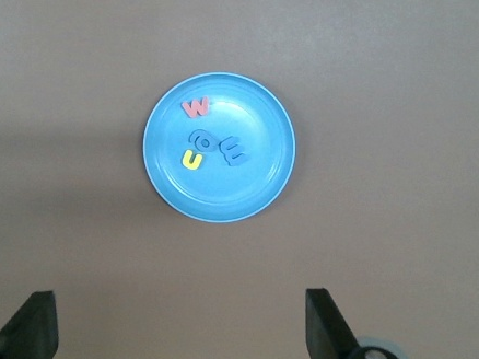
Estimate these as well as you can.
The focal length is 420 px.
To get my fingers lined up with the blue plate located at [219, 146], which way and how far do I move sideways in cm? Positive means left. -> -2.7
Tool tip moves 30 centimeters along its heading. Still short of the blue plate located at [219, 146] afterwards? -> yes
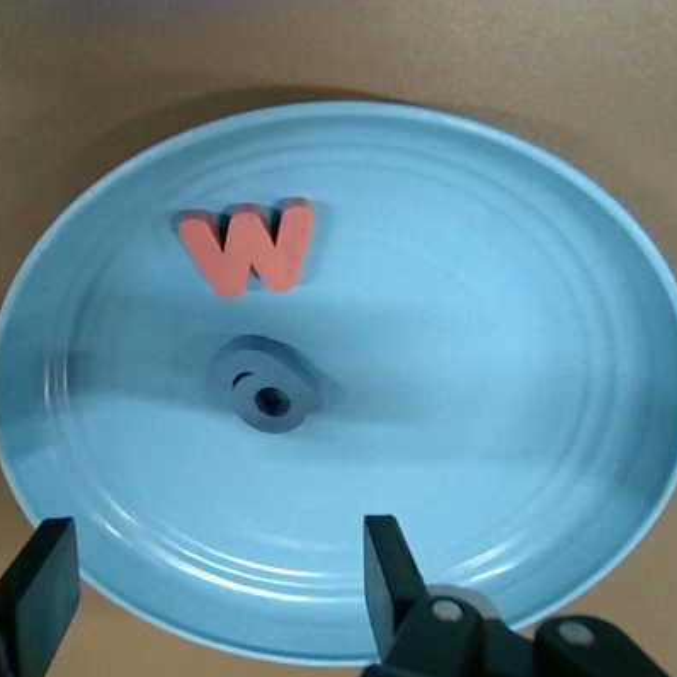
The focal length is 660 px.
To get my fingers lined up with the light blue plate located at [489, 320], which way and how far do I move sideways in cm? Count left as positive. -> -7.6
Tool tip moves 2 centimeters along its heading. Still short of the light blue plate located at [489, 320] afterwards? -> yes
